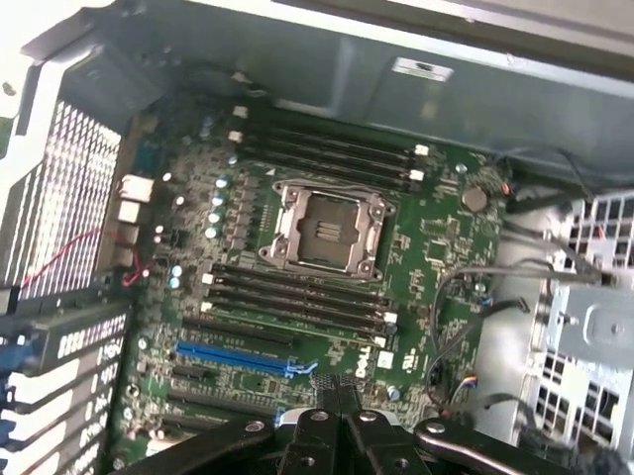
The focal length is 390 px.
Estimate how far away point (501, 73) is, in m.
0.198
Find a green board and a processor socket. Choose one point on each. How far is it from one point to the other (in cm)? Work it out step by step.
Green board: at (432, 237), depth: about 32.6 cm
Processor socket: at (329, 227), depth: about 32.2 cm
Offset across the image: about 8.7 cm
Depth offset = 32.6 - 32.2 = 0.4 cm
Straight-line distance = sqrt(offset across the image^2 + depth offset^2) = sqrt(8.7^2 + 0.4^2) = 8.7 cm
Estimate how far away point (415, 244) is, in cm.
32.5
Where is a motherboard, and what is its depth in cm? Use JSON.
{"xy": [302, 235], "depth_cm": 32.0}
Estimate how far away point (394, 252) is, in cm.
32.5
